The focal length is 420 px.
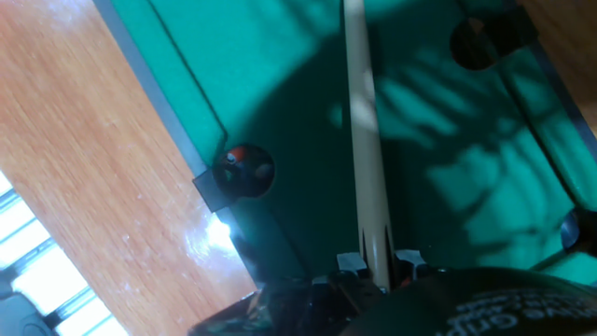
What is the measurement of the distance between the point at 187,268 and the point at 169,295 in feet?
0.076

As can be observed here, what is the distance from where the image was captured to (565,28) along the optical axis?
13.65 inches

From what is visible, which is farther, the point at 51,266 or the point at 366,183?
the point at 51,266

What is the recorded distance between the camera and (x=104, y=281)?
308 millimetres

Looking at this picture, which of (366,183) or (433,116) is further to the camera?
(433,116)

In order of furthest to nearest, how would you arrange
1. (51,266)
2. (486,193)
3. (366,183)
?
1. (51,266)
2. (486,193)
3. (366,183)

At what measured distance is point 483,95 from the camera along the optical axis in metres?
0.281

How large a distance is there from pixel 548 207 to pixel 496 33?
0.120m

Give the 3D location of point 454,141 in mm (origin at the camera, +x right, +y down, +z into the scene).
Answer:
(99, -19, 279)

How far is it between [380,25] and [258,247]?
0.163 meters

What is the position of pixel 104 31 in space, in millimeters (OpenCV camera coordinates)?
(-150, -104, 317)

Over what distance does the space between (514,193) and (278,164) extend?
156 millimetres

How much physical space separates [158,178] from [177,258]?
6.1 centimetres

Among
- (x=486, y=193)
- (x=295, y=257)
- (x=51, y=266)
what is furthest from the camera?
(x=51, y=266)

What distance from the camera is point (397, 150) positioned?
27.6 centimetres

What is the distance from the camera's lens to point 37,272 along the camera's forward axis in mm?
307

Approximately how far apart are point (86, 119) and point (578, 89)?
386 millimetres

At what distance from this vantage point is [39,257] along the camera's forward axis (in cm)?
30.7

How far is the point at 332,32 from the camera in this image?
0.905 feet

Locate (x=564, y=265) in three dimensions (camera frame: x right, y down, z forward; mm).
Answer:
(167, 61, 273)

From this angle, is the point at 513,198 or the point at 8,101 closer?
the point at 513,198

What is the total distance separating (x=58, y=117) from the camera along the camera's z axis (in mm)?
311

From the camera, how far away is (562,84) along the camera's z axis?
26.9cm
